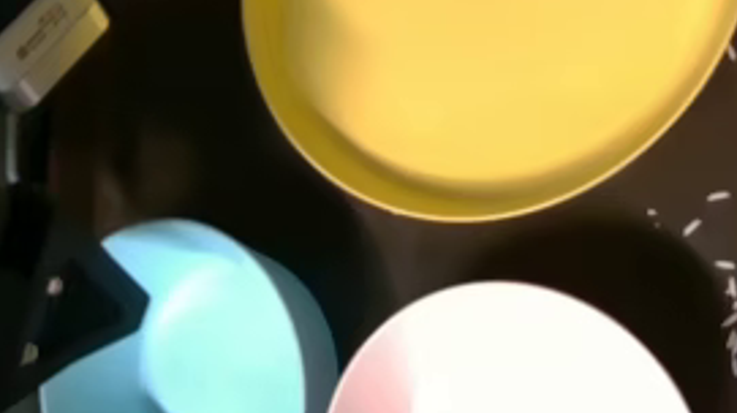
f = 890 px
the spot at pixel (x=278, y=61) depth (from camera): 347 mm.
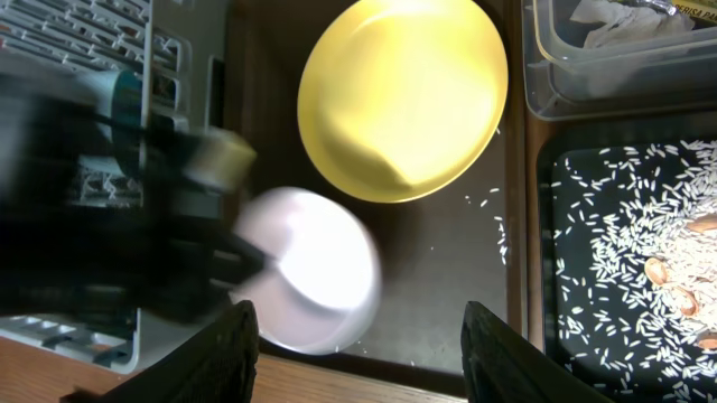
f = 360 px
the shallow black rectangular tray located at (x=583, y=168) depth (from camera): 257 mm.
